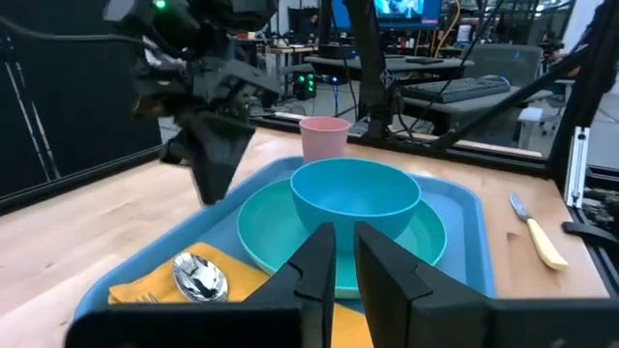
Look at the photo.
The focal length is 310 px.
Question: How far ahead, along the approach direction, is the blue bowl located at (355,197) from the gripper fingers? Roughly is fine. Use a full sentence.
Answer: In the pointing direction, the distance still to close between the jaws and the blue bowl located at (355,197) is 30 centimetres.

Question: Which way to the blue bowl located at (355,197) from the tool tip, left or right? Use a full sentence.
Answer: For alignment with the blue bowl located at (355,197), the direction of travel is right.

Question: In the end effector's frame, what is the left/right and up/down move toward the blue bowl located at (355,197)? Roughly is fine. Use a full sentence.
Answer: The alignment correction needed for the blue bowl located at (355,197) in the end effector's frame is 5 centimetres right and 12 centimetres down.

